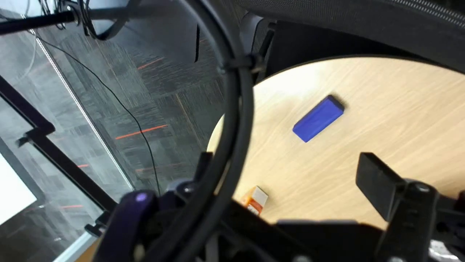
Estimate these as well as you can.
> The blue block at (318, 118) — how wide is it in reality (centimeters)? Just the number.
5.4
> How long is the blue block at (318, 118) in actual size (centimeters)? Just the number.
12.6
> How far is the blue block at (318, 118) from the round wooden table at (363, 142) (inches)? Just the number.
5.0
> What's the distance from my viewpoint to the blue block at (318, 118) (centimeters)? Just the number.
63.1
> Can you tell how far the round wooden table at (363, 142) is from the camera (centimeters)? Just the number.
64.3
